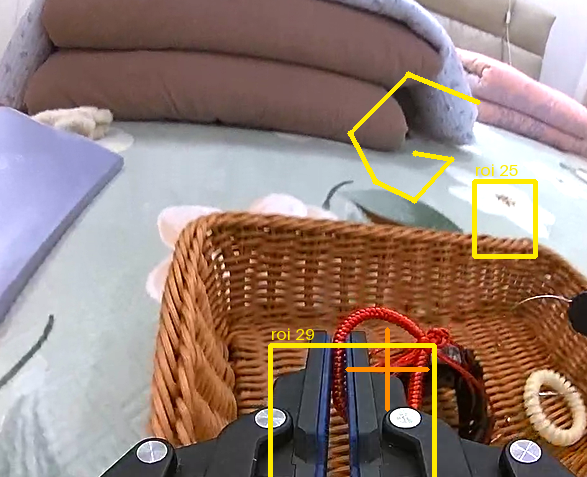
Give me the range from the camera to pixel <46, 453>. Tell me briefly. Roughly 13.7 centimeters.
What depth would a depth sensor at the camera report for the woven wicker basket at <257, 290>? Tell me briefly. Roughly 23.0 centimeters.
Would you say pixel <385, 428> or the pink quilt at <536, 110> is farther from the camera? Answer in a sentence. I think the pink quilt at <536, 110>.
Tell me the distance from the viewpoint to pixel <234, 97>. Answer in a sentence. I'd say 52.0 centimeters.
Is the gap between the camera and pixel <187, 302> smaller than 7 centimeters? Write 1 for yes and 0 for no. 0
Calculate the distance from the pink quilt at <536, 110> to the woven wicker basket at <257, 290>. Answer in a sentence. It's about 131.1 centimeters.
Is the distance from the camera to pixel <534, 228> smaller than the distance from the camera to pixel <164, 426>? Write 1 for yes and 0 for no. 0
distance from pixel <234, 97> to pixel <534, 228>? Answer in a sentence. That's roughly 46.7 centimeters.
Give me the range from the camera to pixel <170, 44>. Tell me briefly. Around 47.7 centimeters.
